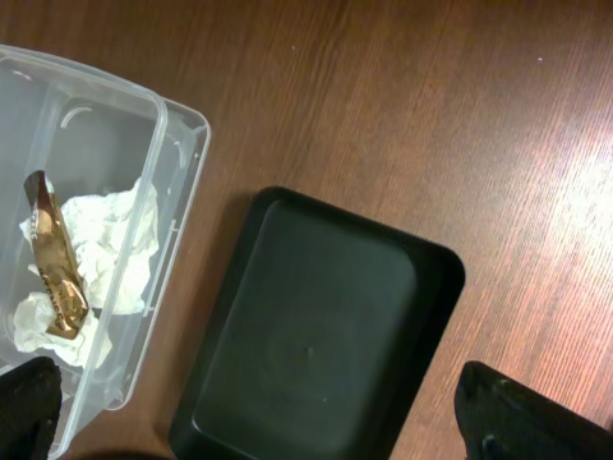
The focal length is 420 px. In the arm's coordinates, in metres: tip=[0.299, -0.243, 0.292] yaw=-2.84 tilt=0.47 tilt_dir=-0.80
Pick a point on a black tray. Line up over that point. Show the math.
Black tray: pixel (340, 291)
Going straight down, the gripper lands at: (330, 264)
Offset right in the image ≈ 0.009 m
Offset up in the image ≈ -0.026 m
Image right, in the arm's axes = (cos(yaw), sin(yaw)) = (cos(-2.84), sin(-2.84)) = (-0.955, -0.297)
Image up, in the arm's axes = (-sin(yaw), cos(yaw)) = (0.297, -0.955)
Move = offset right × image right + offset up × image up = 0.009 × (-0.955, -0.297) + (-0.026) × (0.297, -0.955) = (-0.016, 0.022) m
Goal = tip + move = (0.299, -0.243) + (-0.016, 0.022) = (0.283, -0.221) m
Length of the move = √((-0.016)² + 0.022²) = 0.027 m
Lined up already (within 0.02 m)? 0.027 ≥ 0.02, so no
